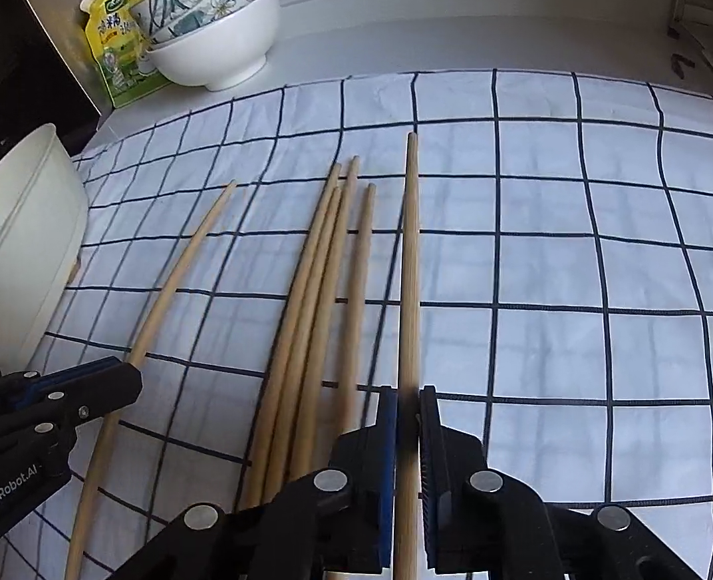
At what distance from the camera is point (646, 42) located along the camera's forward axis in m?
0.253

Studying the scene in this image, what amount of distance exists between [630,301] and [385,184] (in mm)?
138

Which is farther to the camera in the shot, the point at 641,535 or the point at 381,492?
the point at 381,492

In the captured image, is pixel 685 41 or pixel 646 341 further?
pixel 685 41

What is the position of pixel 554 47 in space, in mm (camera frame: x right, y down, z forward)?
(158, -207, 270)

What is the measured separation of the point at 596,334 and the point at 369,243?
0.112 m

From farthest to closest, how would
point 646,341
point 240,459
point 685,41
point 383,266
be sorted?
point 685,41
point 383,266
point 240,459
point 646,341

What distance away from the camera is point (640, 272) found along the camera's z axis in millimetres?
150

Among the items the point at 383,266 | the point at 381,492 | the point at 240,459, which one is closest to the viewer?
the point at 381,492

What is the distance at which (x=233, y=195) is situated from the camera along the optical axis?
24.9cm

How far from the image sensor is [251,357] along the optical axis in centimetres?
18.3

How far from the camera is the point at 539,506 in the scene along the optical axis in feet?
0.209

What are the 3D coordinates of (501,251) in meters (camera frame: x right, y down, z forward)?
(0.065, -0.018, 0.176)

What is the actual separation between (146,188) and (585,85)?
314 millimetres

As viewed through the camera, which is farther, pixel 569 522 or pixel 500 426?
pixel 500 426

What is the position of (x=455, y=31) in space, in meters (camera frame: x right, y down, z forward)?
(0.083, -0.238, 0.313)

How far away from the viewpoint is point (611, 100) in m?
0.173

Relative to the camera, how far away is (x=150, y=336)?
0.202 m

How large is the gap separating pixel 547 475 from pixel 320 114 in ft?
0.785

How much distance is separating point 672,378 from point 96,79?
0.644 metres

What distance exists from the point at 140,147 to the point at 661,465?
16.46 inches

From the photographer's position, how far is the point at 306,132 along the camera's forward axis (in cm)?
25.4

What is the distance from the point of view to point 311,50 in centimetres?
35.4
